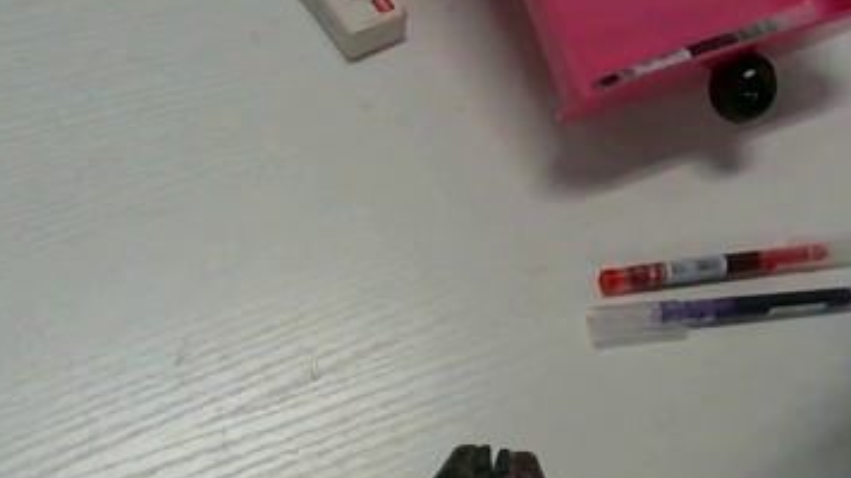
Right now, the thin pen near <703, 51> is 11.4 inches from the gripper tips.
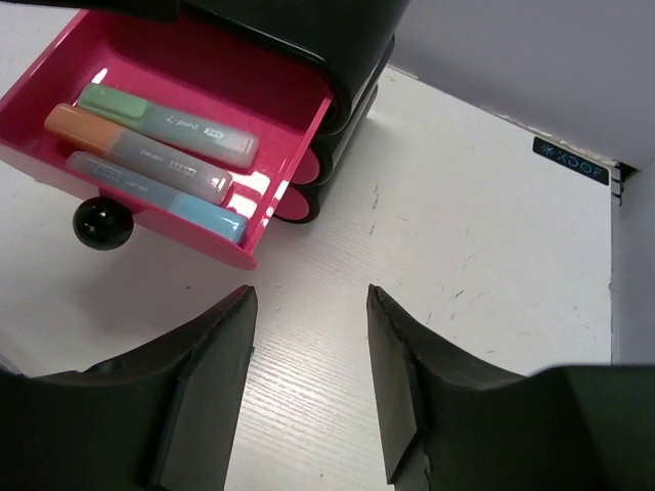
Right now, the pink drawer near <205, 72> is 8.1 inches from the gripper tips.
